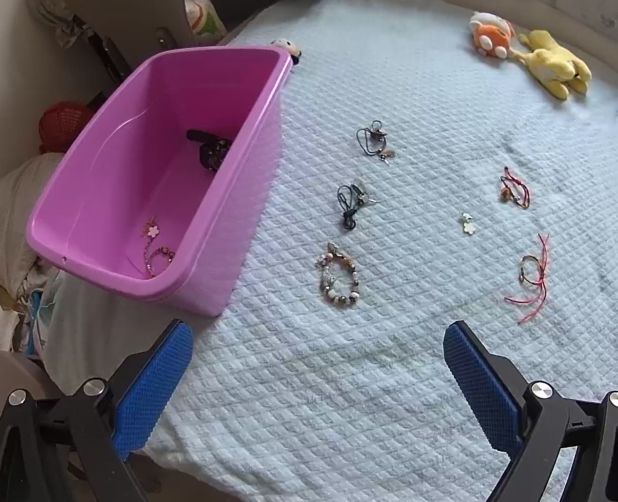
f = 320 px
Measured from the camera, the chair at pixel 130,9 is 54.2 centimeters away.
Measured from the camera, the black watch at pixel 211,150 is 45.7 centimeters away.
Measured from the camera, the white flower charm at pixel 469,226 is 42.6 centimeters away.
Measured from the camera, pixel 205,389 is 35.1 centimeters away.
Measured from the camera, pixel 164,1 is 52.6 centimeters away.
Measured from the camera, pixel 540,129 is 51.0 centimeters away.
